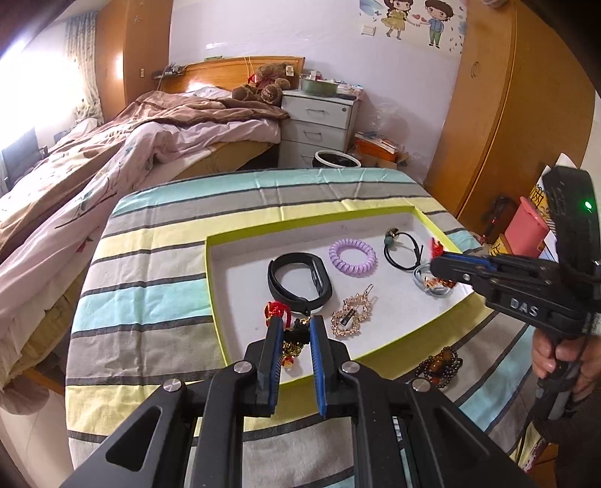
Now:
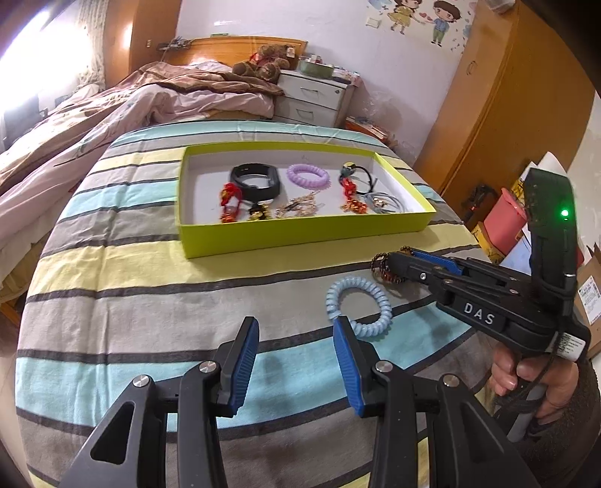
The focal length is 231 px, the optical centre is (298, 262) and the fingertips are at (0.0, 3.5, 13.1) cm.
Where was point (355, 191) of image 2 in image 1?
[403, 267]
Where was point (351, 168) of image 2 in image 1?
[394, 235]
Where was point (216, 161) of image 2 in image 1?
[246, 248]
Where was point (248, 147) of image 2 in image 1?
[281, 227]
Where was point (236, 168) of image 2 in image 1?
[273, 262]
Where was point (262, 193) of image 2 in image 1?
[312, 304]
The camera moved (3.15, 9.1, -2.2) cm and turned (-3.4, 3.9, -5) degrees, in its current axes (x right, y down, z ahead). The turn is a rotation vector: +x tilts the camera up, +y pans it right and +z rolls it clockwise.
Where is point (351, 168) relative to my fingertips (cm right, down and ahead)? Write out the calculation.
In image 1: (394, 235)
Lens distortion: too large to triangulate
Depth by eye: about 29.6 cm
Right of the camera: about 7.3 cm
Down from the camera: about -13.1 cm
Offset = (right, down, depth) - fingertips = (7.3, -13.1, 29.6) - (0.0, 3.5, 13.1) = (7.3, -16.6, 16.5) cm
Between the fingers? no
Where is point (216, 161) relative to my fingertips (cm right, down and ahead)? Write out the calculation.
In image 1: (246, 248)
Lens distortion: too large to triangulate
Depth by eye: about 25.2 cm
Right of the camera: about -10.0 cm
Down from the camera: about -12.5 cm
Offset = (right, down, depth) - fingertips = (-10.0, -12.5, 25.2) - (0.0, 3.5, 13.1) = (-10.0, -16.0, 12.1) cm
Between the fingers? no
